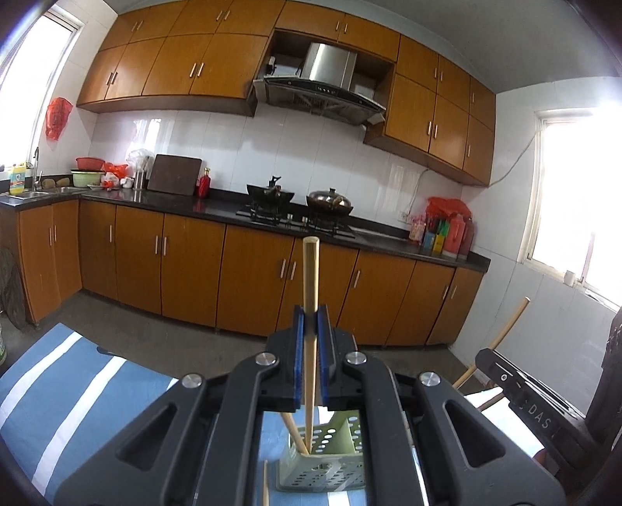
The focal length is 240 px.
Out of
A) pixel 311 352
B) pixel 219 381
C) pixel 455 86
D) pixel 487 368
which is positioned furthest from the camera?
pixel 455 86

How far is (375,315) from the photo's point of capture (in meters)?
1.510

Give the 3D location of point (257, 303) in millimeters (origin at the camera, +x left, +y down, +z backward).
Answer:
(312, 291, -1373)

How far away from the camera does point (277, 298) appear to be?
1382mm

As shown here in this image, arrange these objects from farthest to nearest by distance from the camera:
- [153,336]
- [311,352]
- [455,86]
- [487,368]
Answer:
[455,86], [153,336], [487,368], [311,352]

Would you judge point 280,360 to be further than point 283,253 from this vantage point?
No

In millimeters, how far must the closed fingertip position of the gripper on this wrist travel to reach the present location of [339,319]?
1415

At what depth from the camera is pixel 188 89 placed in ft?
3.712

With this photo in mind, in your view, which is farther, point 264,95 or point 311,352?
point 264,95

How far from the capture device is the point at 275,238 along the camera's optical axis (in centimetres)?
128.0

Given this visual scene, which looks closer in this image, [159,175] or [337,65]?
[337,65]

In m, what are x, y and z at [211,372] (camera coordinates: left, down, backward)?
(0.531, 0.635, -1.091)

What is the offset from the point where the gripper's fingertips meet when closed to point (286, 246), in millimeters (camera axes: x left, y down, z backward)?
(130, -78, -1170)

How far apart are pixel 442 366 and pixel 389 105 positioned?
1969 millimetres

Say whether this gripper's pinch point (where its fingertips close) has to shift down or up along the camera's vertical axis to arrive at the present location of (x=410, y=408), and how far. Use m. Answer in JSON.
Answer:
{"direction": "down", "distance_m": 0.017}

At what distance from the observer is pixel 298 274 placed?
1.355 metres

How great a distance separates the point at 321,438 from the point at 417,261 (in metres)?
1.403

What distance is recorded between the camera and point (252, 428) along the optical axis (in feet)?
0.160

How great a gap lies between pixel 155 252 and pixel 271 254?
705 millimetres

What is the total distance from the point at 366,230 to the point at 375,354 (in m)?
0.982

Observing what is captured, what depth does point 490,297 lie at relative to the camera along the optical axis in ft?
4.818

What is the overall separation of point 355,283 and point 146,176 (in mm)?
1782

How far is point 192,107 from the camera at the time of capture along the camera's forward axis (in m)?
1.402

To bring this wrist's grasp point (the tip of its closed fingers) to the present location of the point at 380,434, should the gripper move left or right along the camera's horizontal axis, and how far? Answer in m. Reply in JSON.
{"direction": "right", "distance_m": 0.018}

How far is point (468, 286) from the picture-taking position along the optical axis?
1.568 metres

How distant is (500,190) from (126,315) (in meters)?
3.001

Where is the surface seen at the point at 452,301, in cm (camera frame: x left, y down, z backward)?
(-109.2, 36.2, -157.5)
